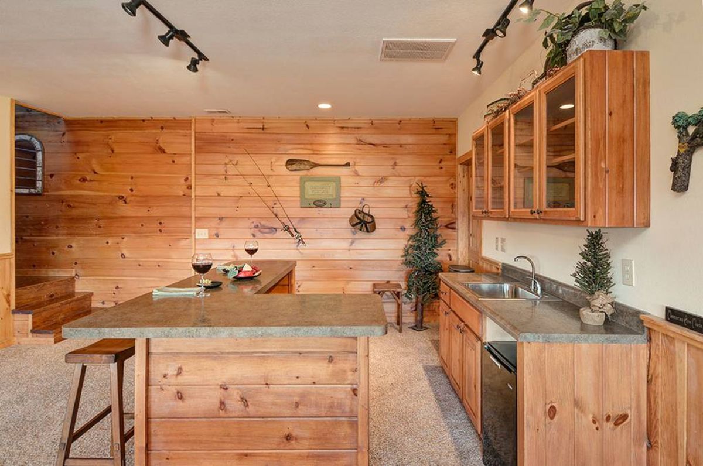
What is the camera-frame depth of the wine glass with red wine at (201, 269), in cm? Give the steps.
Opposite edges: (201, 253), (201, 296)
Real size across the view ≈ 24.2 cm
Size in the image = 296 - 253 = 43 px
Focal length ≈ 370 px
Depth = focal length · real size / size in the image = 370 · 24.2 / 43 = 208.2 cm
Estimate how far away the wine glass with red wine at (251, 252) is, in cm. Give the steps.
Opposite edges: (244, 243), (252, 265)
Real size across the view ≈ 18.3 cm
Size in the image = √((252 - 244)² + (265 - 243)²) = 23 px
Depth = focal length · real size / size in the image = 370 · 18.3 / 23 = 294.4 cm
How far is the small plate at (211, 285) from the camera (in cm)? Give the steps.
Opposite edges: (197, 286), (222, 282)
Real size across the view ≈ 16.2 cm
Size in the image = √((222 - 197)² + (286 - 282)²) = 25 px
Depth = focal length · real size / size in the image = 370 · 16.2 / 25 = 239.8 cm
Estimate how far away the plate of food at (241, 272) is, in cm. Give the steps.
Opposite edges: (217, 271), (260, 269)
Real size across the view ≈ 30.8 cm
Size in the image = √((260 - 217)² + (271 - 269)²) = 43 px
Depth = focal length · real size / size in the image = 370 · 30.8 / 43 = 265.0 cm
